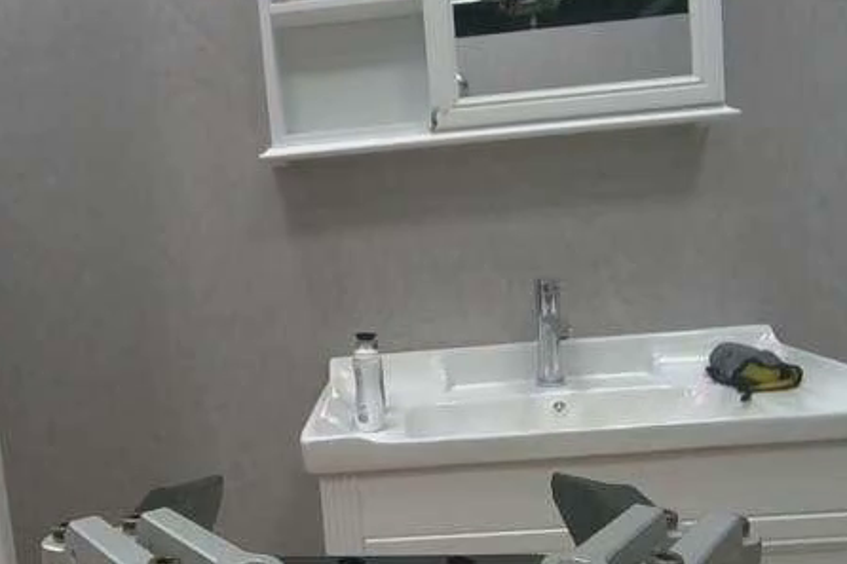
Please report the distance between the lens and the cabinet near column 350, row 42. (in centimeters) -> It's roughly 134.8 cm from the lens.
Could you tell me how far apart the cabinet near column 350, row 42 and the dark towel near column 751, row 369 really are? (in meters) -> It comes to 0.872 m.
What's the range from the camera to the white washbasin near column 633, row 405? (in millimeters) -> Roughly 1247 mm.
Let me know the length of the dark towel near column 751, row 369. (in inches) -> It's 5.5 in long.
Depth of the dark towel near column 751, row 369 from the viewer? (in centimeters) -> Depth: 116.2 cm.
